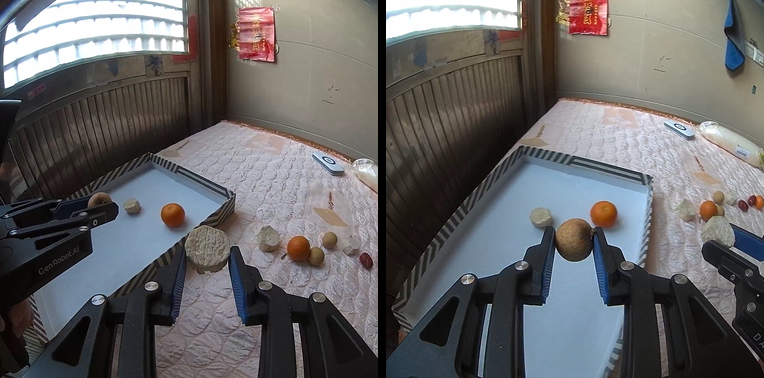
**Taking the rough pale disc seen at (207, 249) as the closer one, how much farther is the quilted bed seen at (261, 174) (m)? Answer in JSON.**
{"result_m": 0.240}

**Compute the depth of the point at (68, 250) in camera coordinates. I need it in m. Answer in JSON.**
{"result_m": 0.083}

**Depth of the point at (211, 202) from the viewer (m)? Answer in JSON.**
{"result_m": 0.291}

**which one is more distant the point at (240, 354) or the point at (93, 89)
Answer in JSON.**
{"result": "point at (93, 89)"}

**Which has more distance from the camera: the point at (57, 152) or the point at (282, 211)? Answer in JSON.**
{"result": "point at (57, 152)"}

